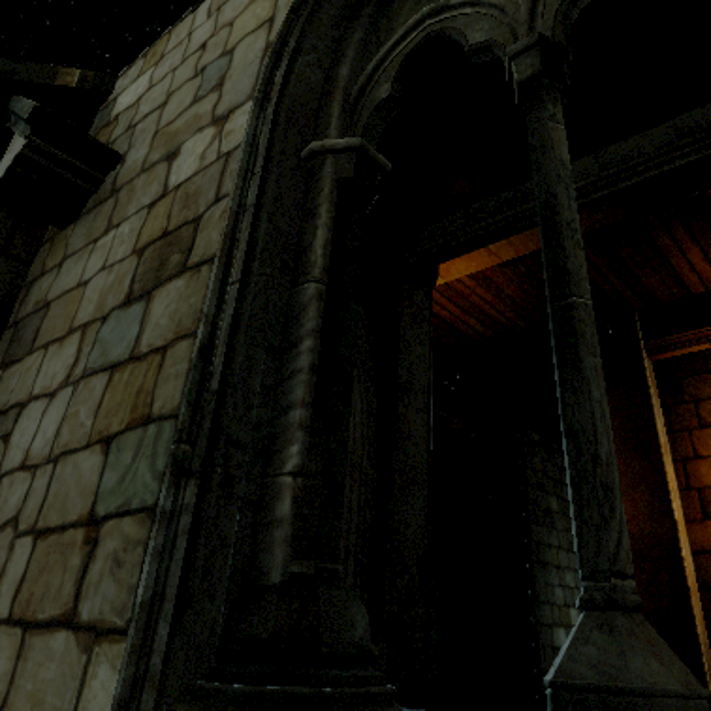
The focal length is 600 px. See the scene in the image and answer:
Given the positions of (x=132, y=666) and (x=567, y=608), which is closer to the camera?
(x=132, y=666)

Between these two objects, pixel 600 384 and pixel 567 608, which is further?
pixel 567 608

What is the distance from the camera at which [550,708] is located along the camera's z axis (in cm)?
140

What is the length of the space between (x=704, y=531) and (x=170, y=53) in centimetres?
760

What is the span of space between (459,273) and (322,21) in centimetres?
415

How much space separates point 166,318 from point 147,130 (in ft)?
6.57

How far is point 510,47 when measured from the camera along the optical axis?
2169 millimetres

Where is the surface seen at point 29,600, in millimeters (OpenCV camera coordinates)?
(-1283, 944, 2651)

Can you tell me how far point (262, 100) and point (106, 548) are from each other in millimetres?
2101

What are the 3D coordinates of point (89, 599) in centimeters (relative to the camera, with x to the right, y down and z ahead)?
(-93, 84, 235)

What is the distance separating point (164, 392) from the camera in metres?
2.55

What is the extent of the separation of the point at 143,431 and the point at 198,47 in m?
2.95

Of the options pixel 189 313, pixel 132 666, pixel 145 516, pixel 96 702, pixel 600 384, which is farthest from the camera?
pixel 189 313

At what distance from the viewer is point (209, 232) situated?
2.85 m

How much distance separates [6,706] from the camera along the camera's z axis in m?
2.47

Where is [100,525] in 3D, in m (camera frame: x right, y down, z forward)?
(-0.97, 0.63, 2.51)

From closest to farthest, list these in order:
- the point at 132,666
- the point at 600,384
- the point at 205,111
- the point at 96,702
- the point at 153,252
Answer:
1. the point at 600,384
2. the point at 132,666
3. the point at 96,702
4. the point at 153,252
5. the point at 205,111

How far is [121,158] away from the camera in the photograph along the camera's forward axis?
14.0 ft

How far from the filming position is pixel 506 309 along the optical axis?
8550mm

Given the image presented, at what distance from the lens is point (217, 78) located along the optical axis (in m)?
3.61

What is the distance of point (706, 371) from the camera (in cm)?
769

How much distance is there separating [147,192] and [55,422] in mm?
1398
